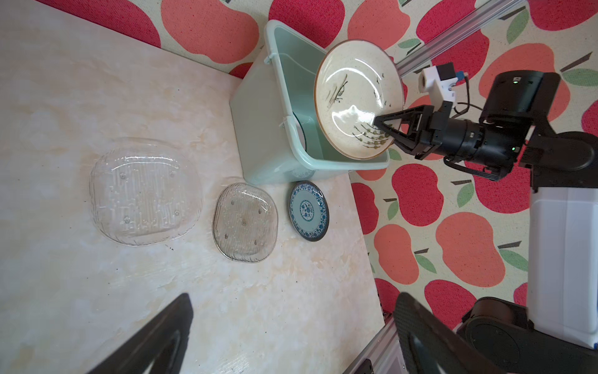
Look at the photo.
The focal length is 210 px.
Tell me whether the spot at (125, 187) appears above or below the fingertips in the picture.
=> above
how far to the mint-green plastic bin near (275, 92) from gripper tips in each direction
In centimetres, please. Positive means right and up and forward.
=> [-2.8, +5.8, +30.9]
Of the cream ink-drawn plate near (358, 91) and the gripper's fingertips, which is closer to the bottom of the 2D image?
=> the gripper's fingertips
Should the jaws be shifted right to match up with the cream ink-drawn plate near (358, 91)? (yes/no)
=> yes
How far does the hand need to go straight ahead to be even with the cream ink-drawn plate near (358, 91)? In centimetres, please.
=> 33.5
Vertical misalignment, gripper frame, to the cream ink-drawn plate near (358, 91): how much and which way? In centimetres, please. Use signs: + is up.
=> +5.8
